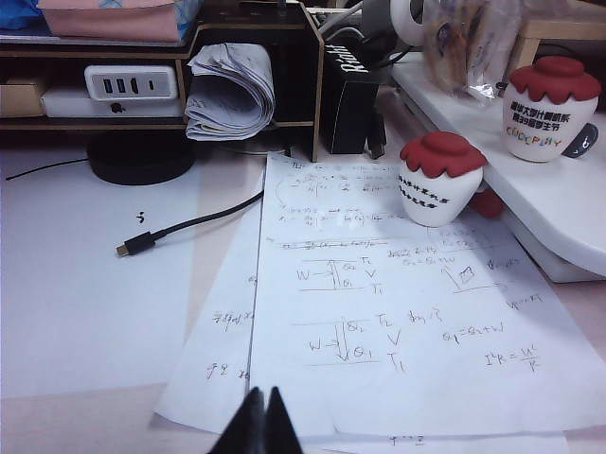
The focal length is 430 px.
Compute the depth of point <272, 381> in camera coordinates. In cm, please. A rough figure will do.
About 24 centimetres.
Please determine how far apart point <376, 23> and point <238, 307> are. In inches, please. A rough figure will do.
About 19 inches.
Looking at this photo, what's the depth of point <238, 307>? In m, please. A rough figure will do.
About 0.29 metres.
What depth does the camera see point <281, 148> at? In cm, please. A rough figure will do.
About 48 centimetres.
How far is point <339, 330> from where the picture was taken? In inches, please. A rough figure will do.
About 11 inches.
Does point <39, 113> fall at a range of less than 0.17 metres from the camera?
No.
